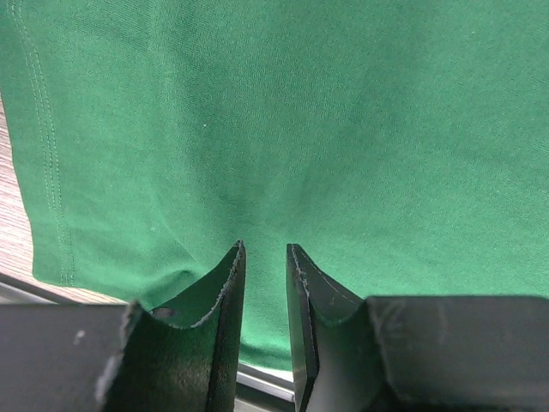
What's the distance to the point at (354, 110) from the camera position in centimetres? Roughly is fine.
13
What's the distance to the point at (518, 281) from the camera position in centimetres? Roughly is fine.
15
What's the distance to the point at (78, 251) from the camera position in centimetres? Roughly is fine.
20
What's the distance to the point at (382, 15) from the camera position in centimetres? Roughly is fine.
12
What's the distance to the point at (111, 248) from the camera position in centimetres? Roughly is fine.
19
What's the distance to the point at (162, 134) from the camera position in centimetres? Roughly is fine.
15
